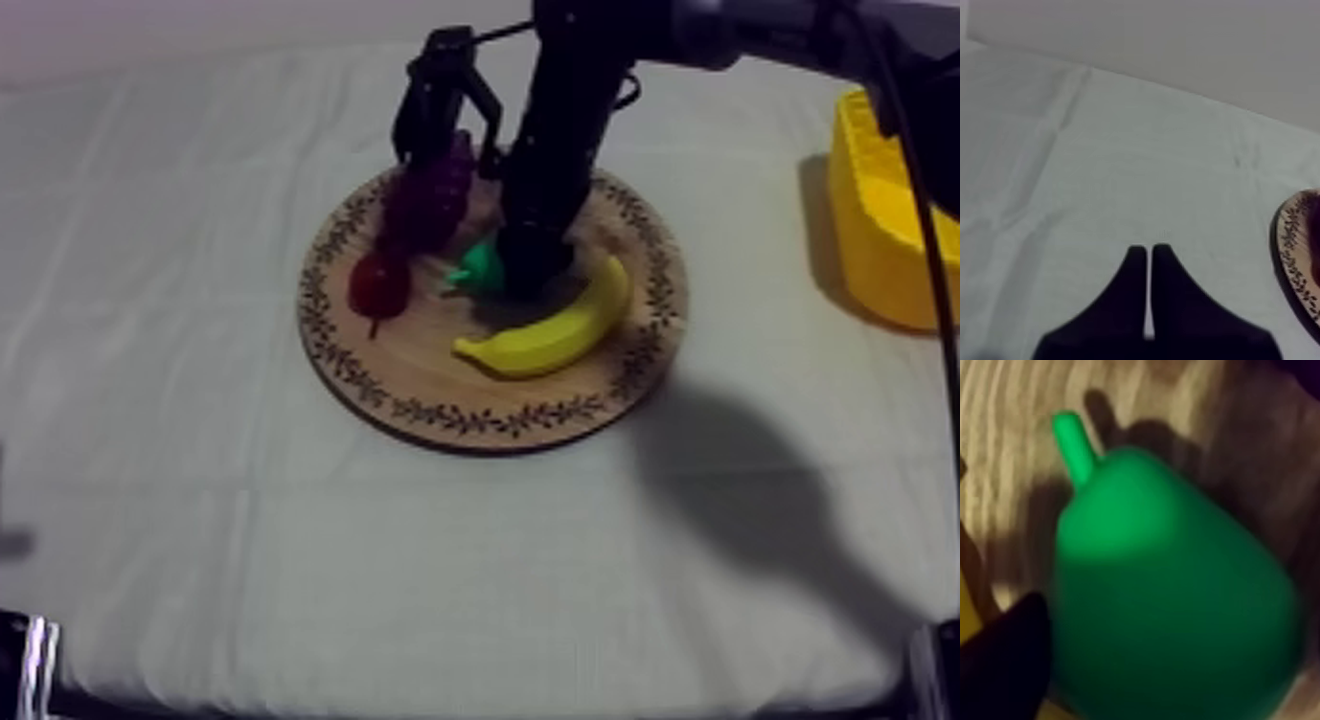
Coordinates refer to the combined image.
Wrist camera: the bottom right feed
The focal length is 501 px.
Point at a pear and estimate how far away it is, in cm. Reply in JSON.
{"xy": [1166, 599], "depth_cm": 10.2}
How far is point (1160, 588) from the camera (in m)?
0.10
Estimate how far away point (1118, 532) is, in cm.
10.6
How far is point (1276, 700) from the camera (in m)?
0.11
